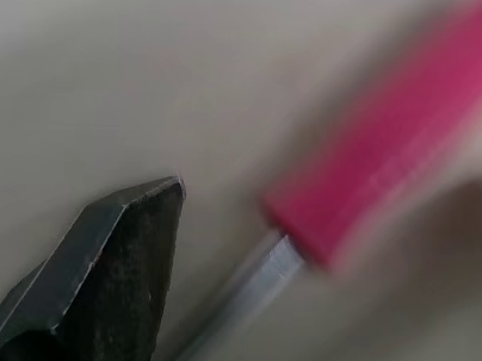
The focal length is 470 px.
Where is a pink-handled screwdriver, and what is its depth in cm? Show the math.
Pixel: (395, 137)
Opposite edges: (312, 161), (369, 218)
Apparent span = sqrt((369 - 312)**2 + (218 - 161)**2) = 81 px
Actual span ~ 1.6 cm
Depth = focal length * actual span / apparent span = 470 * 1.6 / 81 = 9.3 cm
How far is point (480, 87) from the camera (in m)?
0.099
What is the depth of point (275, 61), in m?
0.119
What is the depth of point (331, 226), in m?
0.084
